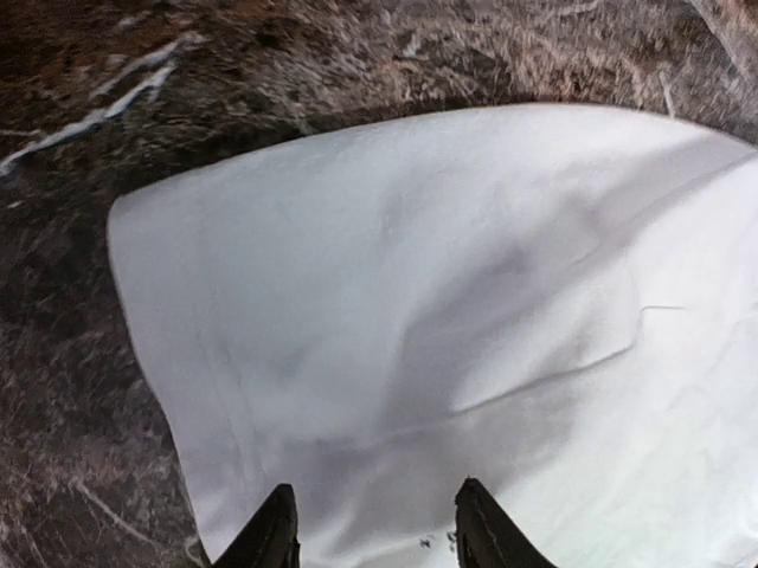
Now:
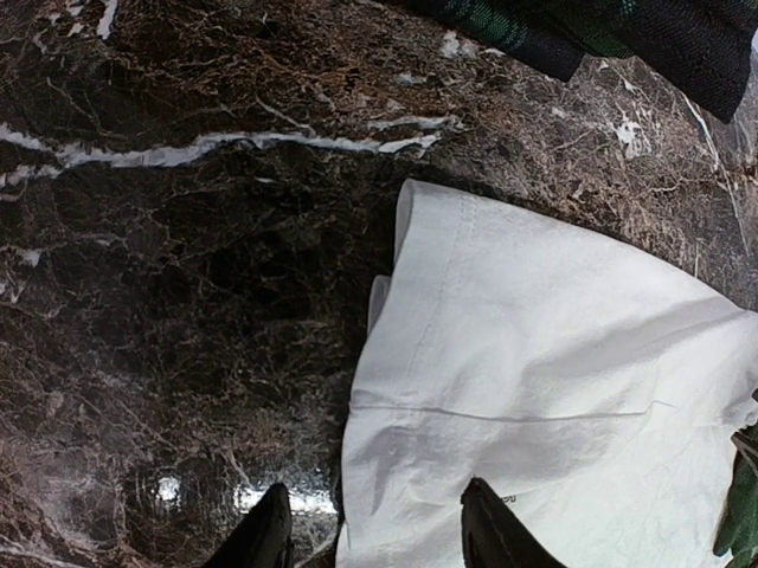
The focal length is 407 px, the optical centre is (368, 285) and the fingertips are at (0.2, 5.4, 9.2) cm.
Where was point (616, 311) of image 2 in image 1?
[536, 207]
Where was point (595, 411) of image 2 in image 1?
[536, 375]
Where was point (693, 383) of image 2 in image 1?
[705, 269]
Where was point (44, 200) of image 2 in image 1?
out of view
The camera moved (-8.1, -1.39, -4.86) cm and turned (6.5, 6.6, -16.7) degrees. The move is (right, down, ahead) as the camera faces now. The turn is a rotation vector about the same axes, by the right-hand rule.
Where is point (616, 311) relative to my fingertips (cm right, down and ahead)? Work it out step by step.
Same point in image 1: (536, 207)
Lens distortion: too large to triangulate
Depth ≈ 17.1 cm
Right of the camera ≈ 11.9 cm
Down from the camera ≈ 1.3 cm
Offset = (right, down, depth) − fingertips = (11.9, 1.3, 17.1) − (0.2, 5.4, 9.2) = (11.7, -4.1, 7.9) cm
Between the fingers? no
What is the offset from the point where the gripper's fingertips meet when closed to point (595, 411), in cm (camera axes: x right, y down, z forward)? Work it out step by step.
Same point in image 1: (536, 375)
Lens distortion: too large to triangulate
Depth ≈ 16.4 cm
Right of the camera ≈ 10.6 cm
Down from the camera ≈ 5.9 cm
Offset = (right, down, depth) − fingertips = (10.6, 5.9, 16.4) − (0.2, 5.4, 9.2) = (10.4, 0.5, 7.2) cm
Between the fingers? no
